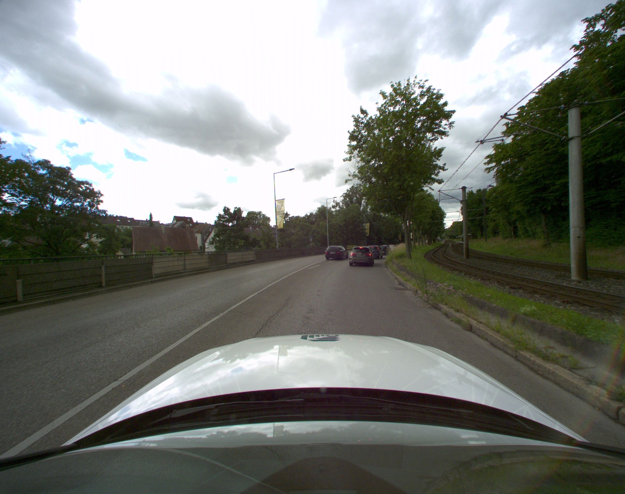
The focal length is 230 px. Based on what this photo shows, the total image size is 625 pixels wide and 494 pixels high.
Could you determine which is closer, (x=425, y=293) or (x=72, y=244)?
(x=425, y=293)

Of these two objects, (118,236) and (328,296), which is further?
(118,236)

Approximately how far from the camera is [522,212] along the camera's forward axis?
29.7m

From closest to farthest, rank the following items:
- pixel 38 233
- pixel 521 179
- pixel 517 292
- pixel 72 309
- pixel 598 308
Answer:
pixel 598 308 → pixel 72 309 → pixel 517 292 → pixel 38 233 → pixel 521 179

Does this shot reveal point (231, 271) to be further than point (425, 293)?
Yes

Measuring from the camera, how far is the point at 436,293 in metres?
5.92

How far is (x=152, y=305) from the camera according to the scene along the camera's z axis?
601cm

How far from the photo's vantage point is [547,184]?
20.4 metres

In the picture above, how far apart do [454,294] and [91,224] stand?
20263 millimetres

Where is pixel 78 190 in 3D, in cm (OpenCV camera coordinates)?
(-1382, -314, 1353)

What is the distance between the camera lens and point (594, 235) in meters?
18.2

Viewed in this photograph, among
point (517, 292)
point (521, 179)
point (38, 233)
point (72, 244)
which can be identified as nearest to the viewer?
point (517, 292)

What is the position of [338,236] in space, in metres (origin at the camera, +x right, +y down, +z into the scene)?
(5.82, -2.46, 61.49)

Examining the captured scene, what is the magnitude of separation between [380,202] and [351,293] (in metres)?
12.2

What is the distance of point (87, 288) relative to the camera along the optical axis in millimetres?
7566

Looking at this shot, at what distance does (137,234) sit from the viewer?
4603cm

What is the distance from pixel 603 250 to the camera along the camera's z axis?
55.2 ft

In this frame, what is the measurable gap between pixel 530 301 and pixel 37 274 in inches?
474

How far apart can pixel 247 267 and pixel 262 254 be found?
16.1 ft

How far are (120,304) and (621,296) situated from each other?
1306cm

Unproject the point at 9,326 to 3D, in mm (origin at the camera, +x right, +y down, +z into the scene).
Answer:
(-5814, 1519, 4424)

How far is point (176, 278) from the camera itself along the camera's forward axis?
35.4 ft

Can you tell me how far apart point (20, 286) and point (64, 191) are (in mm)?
12503
